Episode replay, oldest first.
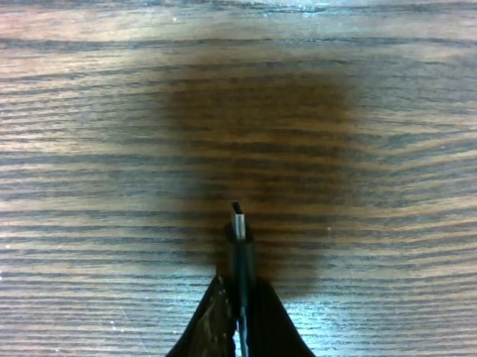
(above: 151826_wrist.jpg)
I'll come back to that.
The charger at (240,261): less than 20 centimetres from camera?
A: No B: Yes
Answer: B
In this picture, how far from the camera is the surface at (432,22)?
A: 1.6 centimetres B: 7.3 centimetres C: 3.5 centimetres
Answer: B
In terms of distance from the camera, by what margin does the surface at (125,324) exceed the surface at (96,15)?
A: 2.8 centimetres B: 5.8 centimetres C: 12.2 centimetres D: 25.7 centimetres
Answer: A
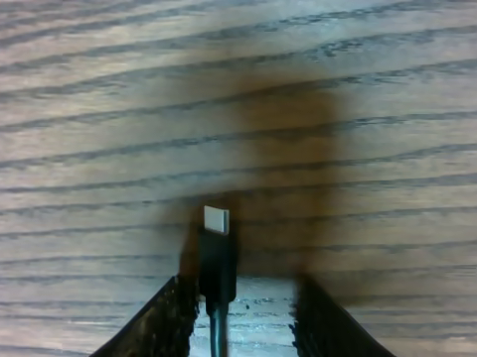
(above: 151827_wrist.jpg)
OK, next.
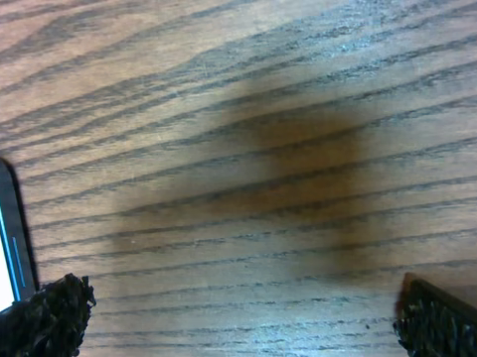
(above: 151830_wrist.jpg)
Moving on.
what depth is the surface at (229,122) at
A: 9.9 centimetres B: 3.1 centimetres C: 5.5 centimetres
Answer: A
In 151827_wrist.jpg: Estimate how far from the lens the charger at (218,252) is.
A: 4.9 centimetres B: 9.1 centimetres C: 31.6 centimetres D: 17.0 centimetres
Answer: B
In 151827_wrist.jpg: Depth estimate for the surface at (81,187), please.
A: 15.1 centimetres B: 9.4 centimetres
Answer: B
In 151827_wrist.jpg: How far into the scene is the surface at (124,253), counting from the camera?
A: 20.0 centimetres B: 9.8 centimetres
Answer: B
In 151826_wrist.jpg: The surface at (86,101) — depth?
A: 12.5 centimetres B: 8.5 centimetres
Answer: B
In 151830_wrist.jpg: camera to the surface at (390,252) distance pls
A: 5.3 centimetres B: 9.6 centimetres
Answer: B
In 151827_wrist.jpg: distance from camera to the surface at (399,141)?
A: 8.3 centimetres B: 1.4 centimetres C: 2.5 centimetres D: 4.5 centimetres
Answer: A
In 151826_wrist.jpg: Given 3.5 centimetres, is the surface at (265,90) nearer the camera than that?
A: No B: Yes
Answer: A
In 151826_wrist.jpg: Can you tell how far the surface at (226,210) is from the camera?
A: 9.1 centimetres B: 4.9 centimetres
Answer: A
